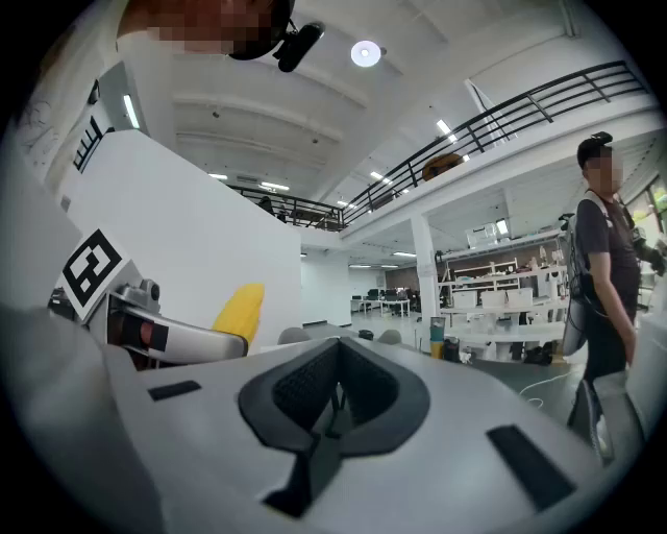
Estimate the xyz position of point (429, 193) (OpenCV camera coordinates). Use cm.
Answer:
(150.6, -113.1, 222.8)

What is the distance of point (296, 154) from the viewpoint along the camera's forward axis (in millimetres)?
5242

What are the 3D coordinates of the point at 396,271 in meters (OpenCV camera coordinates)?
(2.640, 0.378, 6.744)

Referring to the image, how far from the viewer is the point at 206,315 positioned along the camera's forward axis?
1.386 metres

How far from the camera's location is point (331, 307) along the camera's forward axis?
5408mm

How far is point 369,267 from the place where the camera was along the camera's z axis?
23.093ft

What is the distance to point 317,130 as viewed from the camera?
14.126 feet

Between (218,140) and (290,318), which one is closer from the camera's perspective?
(290,318)

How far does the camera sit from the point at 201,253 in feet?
4.736

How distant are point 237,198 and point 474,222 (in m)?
4.855

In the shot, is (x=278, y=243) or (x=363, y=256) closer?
(x=278, y=243)

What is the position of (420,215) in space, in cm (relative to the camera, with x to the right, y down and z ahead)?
(140.2, -80.3, 241.6)

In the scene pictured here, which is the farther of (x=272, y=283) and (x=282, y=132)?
(x=282, y=132)

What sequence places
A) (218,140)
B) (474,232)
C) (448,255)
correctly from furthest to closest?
(218,140)
(448,255)
(474,232)

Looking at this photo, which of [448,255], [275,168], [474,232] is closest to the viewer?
[474,232]

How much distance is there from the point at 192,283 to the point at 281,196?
3365 millimetres

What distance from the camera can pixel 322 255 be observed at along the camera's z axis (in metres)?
5.590

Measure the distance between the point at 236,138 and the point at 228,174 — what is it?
2.200m

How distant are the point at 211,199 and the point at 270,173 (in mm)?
5742

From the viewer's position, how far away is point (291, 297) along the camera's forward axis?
80.85 inches

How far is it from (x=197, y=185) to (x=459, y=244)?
22.700 ft

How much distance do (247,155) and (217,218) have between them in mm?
5421

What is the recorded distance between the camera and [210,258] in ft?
4.931
